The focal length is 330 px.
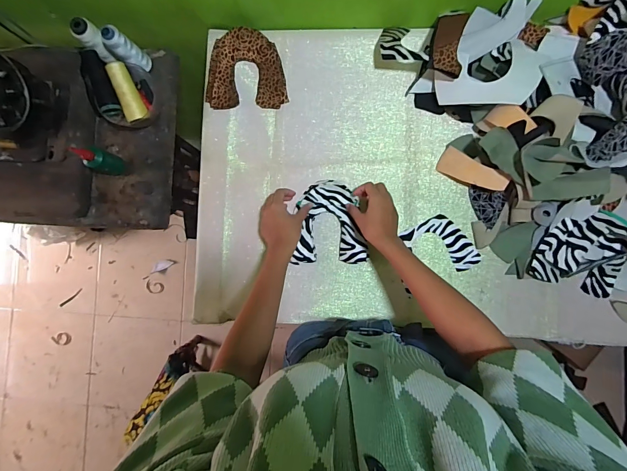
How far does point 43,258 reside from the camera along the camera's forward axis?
1.453m

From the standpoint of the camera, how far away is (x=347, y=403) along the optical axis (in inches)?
10.53

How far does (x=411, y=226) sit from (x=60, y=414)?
1664 mm

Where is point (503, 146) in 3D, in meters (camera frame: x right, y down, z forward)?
(0.329, -0.153, 0.569)

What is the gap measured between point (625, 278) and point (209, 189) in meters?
0.804

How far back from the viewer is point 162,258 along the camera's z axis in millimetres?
1436

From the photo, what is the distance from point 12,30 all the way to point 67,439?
1.465m

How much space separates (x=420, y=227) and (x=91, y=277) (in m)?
1.463

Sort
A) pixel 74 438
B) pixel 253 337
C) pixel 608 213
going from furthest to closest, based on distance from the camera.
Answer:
pixel 74 438, pixel 608 213, pixel 253 337

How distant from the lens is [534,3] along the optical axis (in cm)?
56.8

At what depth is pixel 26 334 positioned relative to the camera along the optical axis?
1.460 metres

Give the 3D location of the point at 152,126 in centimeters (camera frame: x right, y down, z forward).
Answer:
(-34.7, -23.4, 70.8)

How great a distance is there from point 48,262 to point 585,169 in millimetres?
1863

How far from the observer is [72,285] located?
147.0cm

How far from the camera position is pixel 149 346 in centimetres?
143.3

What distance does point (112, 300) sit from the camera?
145.0 cm

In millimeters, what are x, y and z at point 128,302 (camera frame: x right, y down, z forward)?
(-810, 294, 1439)

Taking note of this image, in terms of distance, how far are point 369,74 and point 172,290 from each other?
120.8 cm

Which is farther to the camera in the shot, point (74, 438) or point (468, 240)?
point (74, 438)

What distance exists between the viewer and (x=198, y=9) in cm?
64.8

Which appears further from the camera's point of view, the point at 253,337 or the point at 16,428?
the point at 16,428

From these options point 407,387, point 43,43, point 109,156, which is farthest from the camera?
point 43,43

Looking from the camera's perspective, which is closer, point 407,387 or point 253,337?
point 407,387
